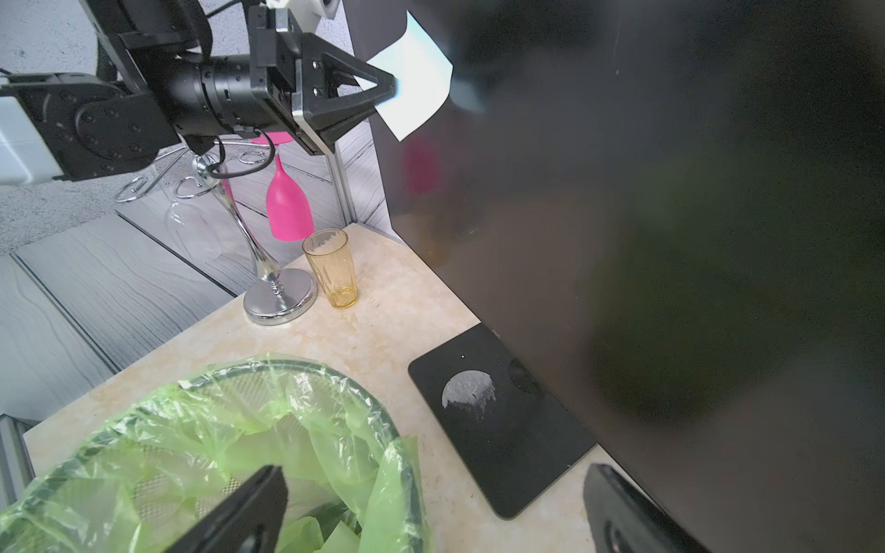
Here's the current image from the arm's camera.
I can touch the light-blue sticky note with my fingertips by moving 2.2 centimetres to the left, 13.1 centimetres up and 23.9 centimetres forward.
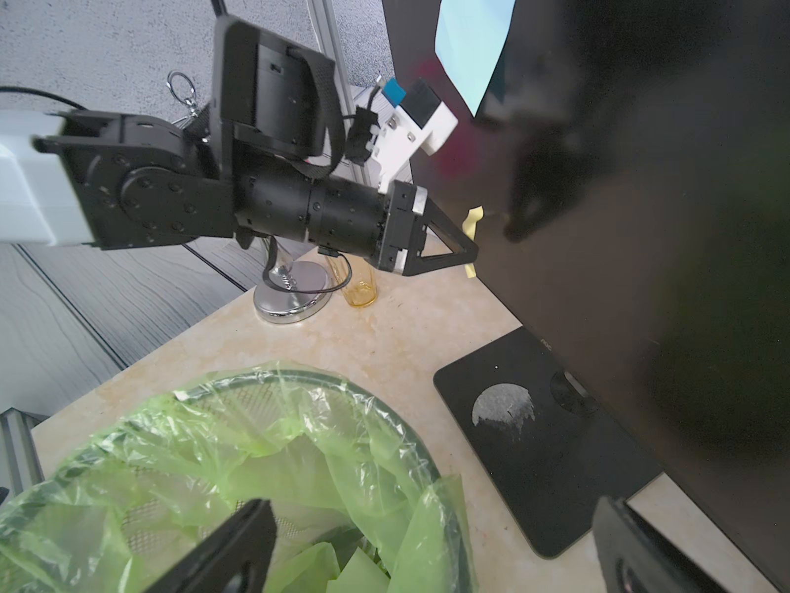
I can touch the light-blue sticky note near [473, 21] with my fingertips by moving 2.1 centimetres to the right, 14.8 centimetres up and 20.8 centimetres forward.
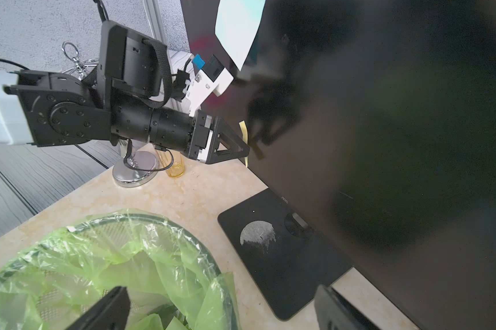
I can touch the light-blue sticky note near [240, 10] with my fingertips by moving 1.7 centimetres to the right, 14.7 centimetres up and 20.7 centimetres forward.
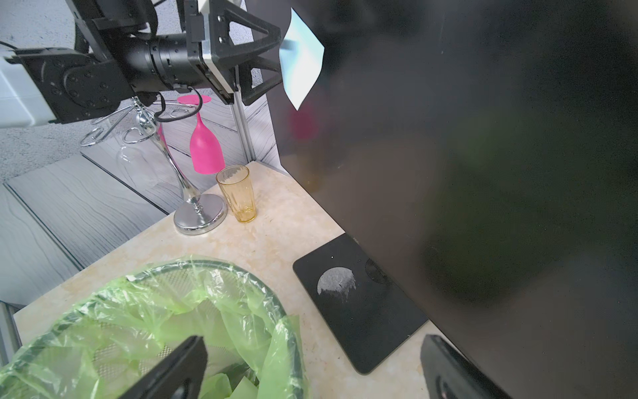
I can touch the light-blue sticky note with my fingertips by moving 1.7 centimetres to the left, 12.5 centimetres up and 23.3 centimetres forward.
